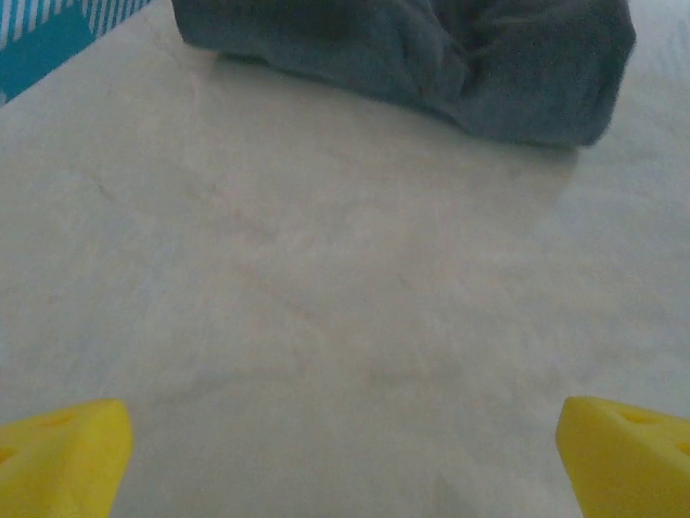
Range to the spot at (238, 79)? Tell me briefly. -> The camera depth at the spot at (238, 79) is 241 mm.
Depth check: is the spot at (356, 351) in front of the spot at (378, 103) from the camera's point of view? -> yep
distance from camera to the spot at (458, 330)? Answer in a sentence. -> The camera sees the spot at (458, 330) at a depth of 160 mm.
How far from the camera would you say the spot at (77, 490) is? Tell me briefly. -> The depth of the spot at (77, 490) is 75 mm.
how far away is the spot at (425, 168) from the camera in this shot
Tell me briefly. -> The depth of the spot at (425, 168) is 209 mm.
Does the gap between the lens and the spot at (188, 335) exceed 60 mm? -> yep
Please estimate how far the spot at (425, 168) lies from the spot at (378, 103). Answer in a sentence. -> distance from the spot at (425, 168) to the spot at (378, 103) is roughly 54 mm
